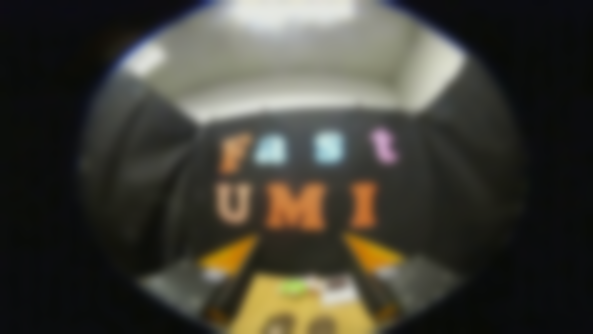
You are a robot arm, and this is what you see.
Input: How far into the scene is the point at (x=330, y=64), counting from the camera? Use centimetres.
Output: Approx. 170.3 cm
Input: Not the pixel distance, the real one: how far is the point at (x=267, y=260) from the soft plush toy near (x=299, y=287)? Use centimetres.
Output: Approx. 39.3 cm
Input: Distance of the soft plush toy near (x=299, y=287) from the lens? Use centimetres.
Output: Approx. 46.9 cm
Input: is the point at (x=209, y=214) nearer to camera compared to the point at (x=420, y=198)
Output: Nope
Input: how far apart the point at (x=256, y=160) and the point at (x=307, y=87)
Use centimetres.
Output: Approx. 157.7 cm
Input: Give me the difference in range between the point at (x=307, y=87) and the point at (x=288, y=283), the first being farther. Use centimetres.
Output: Approx. 134.0 cm
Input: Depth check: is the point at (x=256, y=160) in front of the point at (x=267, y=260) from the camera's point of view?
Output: Nope
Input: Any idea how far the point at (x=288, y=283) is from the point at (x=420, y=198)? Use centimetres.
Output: Approx. 98.6 cm
